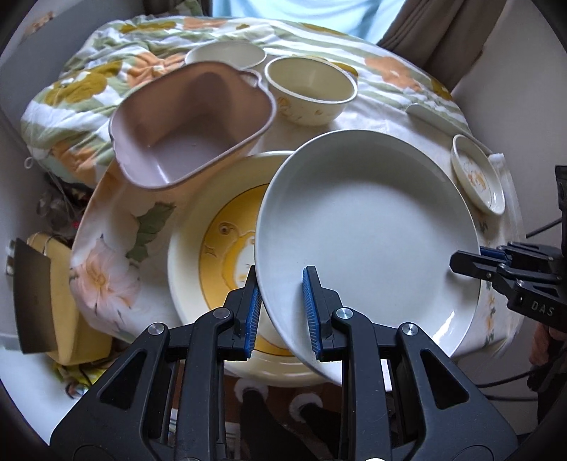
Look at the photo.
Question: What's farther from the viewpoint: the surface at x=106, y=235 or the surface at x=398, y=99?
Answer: the surface at x=398, y=99

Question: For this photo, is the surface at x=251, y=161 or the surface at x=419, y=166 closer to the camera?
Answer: the surface at x=419, y=166

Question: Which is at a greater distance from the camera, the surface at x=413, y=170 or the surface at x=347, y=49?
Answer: the surface at x=347, y=49

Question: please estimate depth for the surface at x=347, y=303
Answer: ~125 millimetres

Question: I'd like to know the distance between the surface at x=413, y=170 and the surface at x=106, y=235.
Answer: ~315 millimetres

